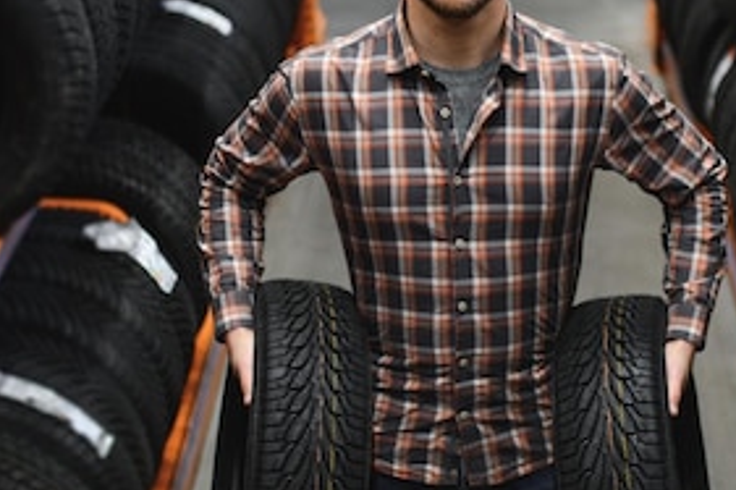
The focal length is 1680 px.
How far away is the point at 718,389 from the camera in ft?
14.1

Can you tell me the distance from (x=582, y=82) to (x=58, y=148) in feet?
3.04

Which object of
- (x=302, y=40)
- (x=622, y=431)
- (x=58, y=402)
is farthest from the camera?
(x=302, y=40)

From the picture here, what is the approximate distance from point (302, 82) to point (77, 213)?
133cm

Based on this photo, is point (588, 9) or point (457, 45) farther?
point (588, 9)

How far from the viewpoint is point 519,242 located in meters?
2.44

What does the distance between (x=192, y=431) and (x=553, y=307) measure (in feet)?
6.00

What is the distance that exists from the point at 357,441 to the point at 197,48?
6.82ft

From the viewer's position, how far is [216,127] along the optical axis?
4151mm

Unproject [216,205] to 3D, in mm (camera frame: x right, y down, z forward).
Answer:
(-236, -62, 2631)

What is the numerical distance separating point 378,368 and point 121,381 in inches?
32.7

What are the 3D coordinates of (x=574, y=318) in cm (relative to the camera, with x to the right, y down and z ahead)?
(31, 11, 248)

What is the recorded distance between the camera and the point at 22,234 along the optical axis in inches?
131

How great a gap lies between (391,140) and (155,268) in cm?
130

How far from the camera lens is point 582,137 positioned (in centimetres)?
242

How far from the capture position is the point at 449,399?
2.54 m

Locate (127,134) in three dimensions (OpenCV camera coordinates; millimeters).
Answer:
(-565, -259, 3973)

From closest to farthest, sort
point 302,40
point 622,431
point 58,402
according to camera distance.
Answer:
point 622,431
point 58,402
point 302,40

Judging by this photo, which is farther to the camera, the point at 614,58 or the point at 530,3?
the point at 530,3

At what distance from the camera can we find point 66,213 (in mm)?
3651

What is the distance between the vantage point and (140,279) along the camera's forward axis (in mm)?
3527

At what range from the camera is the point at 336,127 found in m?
2.42
